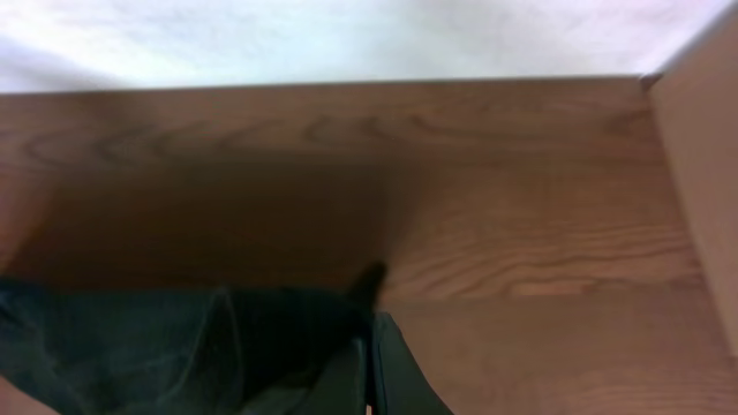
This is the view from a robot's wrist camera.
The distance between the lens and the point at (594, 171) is 562 millimetres.
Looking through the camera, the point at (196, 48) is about 528 millimetres away.
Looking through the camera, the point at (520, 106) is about 598 millimetres away.
